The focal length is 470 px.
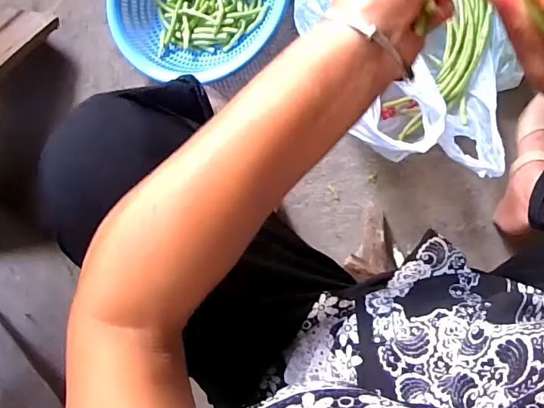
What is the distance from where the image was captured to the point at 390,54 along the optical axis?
0.734ft

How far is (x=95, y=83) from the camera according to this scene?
28.63 inches

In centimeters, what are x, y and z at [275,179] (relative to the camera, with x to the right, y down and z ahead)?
(0.2, -1.2, 24.2)

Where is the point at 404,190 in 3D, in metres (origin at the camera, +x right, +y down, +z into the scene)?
(0.210, -0.021, 0.717)

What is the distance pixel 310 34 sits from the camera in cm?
22.3

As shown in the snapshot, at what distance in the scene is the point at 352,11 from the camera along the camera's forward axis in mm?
217

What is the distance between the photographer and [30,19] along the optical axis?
0.680m

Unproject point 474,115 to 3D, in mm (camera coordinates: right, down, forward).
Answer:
(279, -123, 592)

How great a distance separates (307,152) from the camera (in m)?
0.243

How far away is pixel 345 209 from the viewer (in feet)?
2.344

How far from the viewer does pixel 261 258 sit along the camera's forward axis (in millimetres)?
969

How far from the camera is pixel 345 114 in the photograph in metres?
0.239
